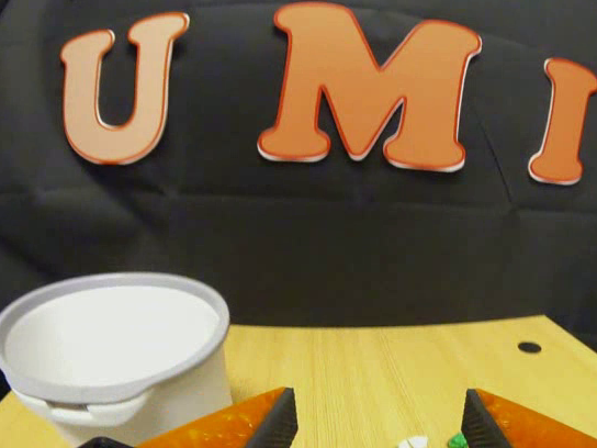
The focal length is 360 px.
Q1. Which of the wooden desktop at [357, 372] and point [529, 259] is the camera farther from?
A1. Point [529, 259], by depth.

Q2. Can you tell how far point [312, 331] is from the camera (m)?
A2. Its depth is about 0.601 m.

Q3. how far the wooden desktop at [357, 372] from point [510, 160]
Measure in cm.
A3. 45.9 cm

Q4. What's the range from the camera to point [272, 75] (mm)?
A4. Depth: 475 mm.

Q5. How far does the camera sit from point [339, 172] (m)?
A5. It's about 0.516 m away.

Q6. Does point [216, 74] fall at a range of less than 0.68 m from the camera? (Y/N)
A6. Y

